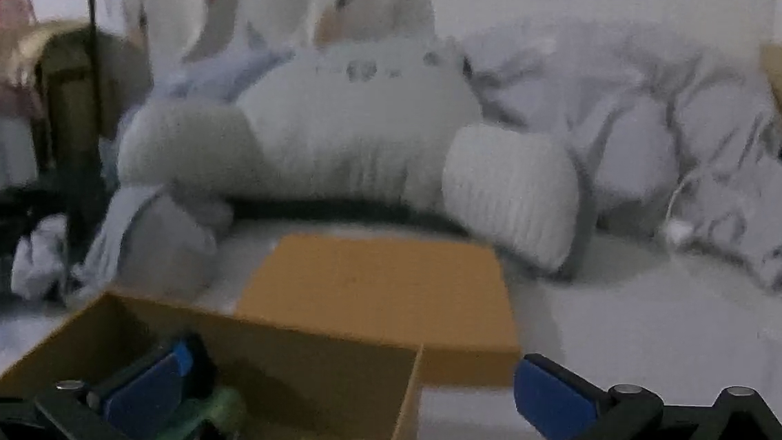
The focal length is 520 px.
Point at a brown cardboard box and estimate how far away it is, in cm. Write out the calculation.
Position in the image: (439, 297)
Opposite edges: (239, 300), (512, 317)
Size in the image = sqrt((512 - 239)^2 + (317 - 300)^2) = 274 px
Physical size: about 29.9 cm
Distance from the camera = focal length * physical size / size in the image = 520 * 29.9 / 274 = 56.7 cm
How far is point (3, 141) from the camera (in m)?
1.289
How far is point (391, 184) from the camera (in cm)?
83.0
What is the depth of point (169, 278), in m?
0.645
